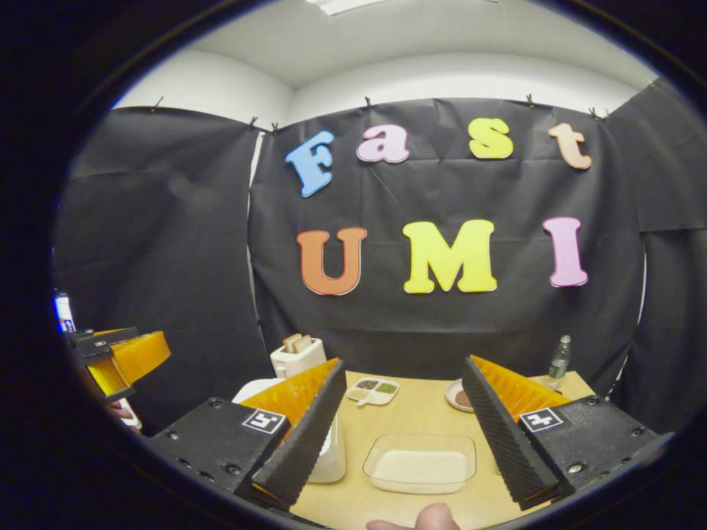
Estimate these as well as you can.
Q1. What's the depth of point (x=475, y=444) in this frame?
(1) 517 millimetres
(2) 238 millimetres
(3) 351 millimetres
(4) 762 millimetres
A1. 3

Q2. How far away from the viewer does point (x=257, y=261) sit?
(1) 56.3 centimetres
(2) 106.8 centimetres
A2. 2

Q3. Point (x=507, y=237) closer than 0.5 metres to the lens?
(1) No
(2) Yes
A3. 1

